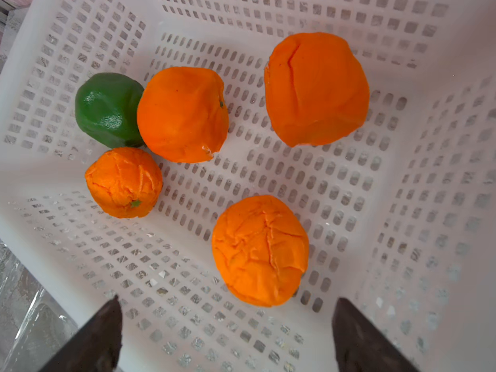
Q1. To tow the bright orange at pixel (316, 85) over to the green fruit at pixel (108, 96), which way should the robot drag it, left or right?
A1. left

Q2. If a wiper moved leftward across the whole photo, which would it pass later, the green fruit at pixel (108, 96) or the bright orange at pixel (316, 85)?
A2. the green fruit

